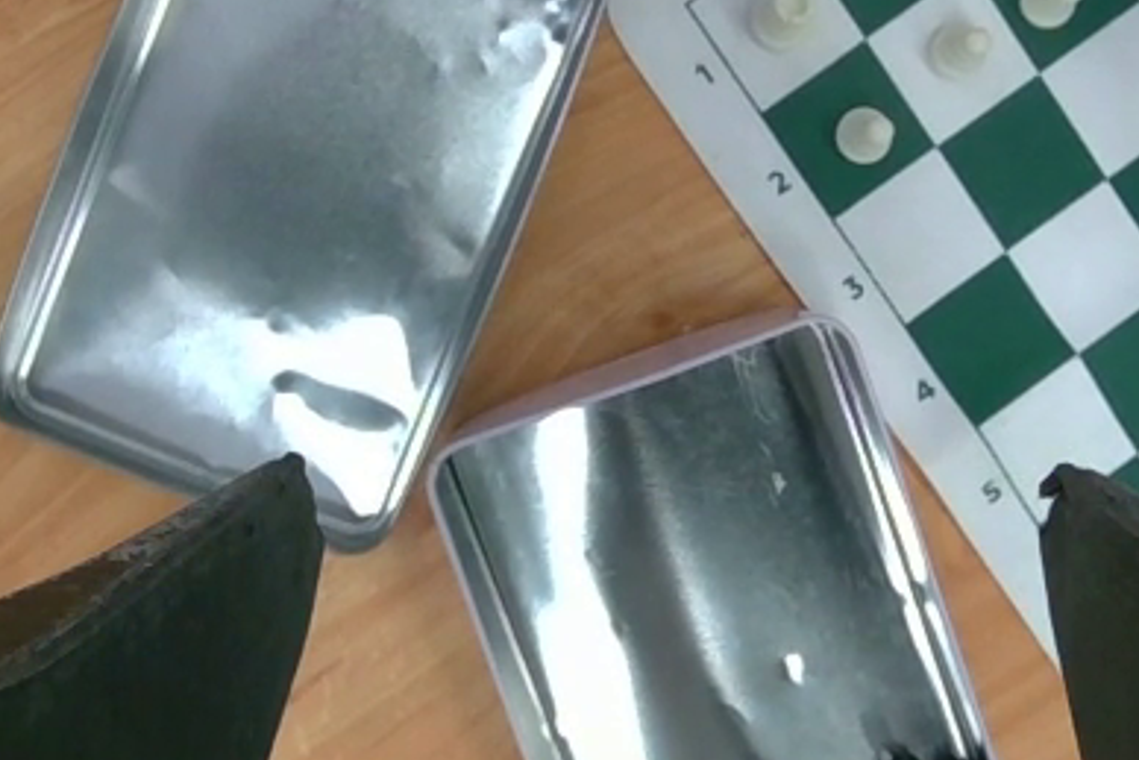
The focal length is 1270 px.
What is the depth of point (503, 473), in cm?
36.5
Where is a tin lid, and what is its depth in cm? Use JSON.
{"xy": [277, 154], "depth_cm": 35.4}
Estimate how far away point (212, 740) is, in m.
0.115
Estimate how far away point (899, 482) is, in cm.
36.7
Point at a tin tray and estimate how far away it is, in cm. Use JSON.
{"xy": [600, 594], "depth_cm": 37.0}
